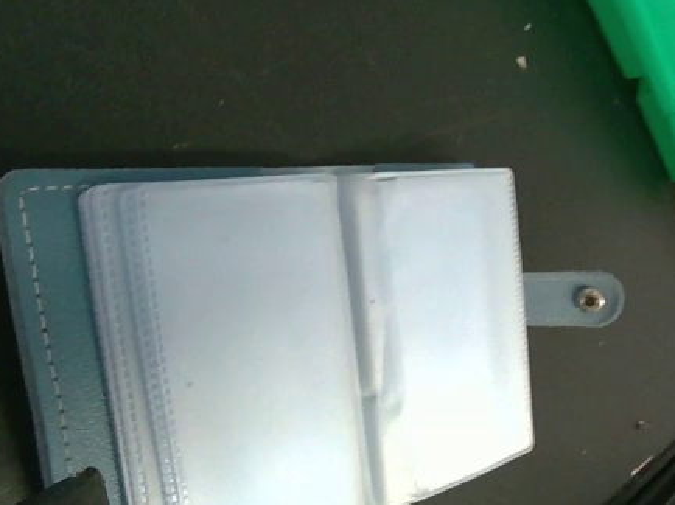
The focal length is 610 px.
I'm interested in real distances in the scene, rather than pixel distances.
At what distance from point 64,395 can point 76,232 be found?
29mm

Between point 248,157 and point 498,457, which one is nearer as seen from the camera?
point 248,157

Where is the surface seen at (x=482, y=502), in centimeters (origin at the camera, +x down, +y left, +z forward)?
(9.7, -5.6, 22.6)

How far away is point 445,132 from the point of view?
0.706 feet

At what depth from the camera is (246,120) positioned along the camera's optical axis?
0.151 meters

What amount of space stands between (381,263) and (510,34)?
140 mm

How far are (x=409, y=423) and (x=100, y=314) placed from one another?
9.2 centimetres

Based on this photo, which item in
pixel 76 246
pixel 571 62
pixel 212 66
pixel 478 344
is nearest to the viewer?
pixel 76 246

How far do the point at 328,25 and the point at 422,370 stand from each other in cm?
10.0

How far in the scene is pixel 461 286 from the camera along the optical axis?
181mm

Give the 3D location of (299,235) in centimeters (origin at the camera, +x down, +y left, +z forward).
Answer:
(-0.4, 0.9, 14.6)

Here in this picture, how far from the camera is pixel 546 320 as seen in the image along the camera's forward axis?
0.223 metres

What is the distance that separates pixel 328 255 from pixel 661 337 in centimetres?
35.3

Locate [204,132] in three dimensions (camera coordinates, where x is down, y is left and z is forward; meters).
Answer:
(-0.027, 0.029, 0.143)

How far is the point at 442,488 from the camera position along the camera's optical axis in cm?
17.6

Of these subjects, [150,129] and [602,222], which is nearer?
[150,129]

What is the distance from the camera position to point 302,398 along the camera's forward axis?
14.4cm

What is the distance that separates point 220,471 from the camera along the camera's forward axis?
127 mm

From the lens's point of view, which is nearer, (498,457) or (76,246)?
(76,246)

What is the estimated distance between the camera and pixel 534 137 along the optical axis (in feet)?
0.875

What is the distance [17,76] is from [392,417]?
0.383ft

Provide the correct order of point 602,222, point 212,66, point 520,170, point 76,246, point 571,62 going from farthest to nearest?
point 602,222 > point 571,62 > point 520,170 > point 212,66 > point 76,246

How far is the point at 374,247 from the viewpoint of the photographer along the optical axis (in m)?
0.164
